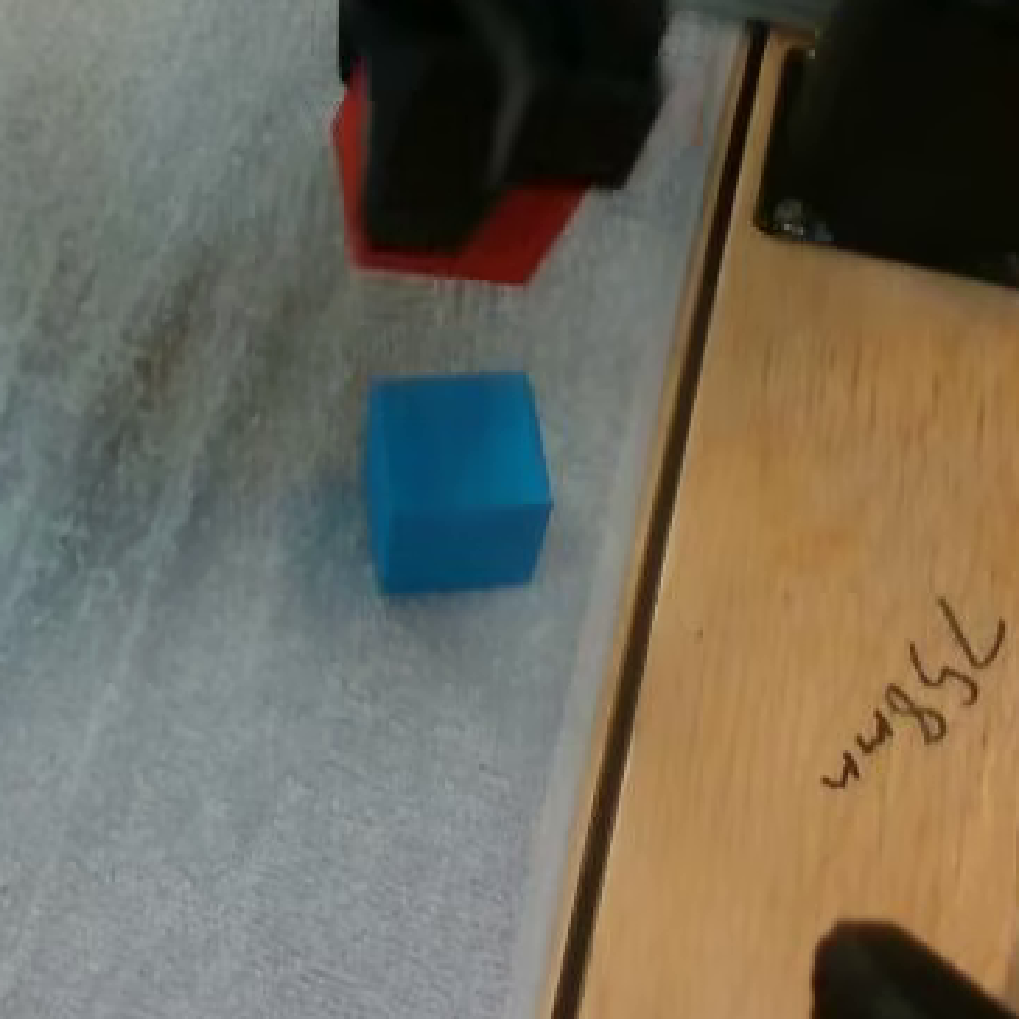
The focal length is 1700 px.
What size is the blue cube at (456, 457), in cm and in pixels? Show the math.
Real size ≈ 5.7 cm
Endpoints: (452, 376), (463, 588)
Size in the image = sqrt((463 - 452)^2 + (588 - 376)^2) = 212 px
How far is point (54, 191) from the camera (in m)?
0.507
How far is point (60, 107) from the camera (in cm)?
52.3
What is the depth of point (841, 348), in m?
0.487
